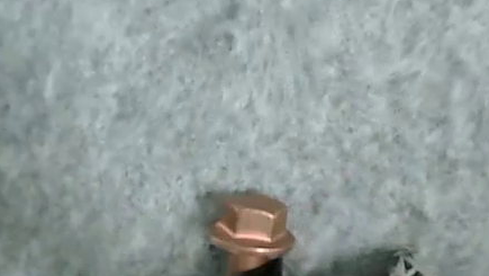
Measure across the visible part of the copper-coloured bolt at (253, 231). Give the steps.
Real size ≈ 1.7 cm
Edges: (215, 244), (286, 221)
Apparent size = √((286 - 215)² + (244 - 221)²) = 75 px
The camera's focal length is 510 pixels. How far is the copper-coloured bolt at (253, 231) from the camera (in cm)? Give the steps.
Distance = focal length · real size / apparent size = 510 · 1.7 / 75 = 11.6 cm
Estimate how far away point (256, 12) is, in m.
0.116
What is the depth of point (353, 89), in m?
0.115
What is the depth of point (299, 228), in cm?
12.2
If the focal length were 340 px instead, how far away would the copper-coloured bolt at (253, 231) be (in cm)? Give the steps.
Distance = focal length · real size / apparent size = 340 · 1.7 / 75 = 7.7 cm
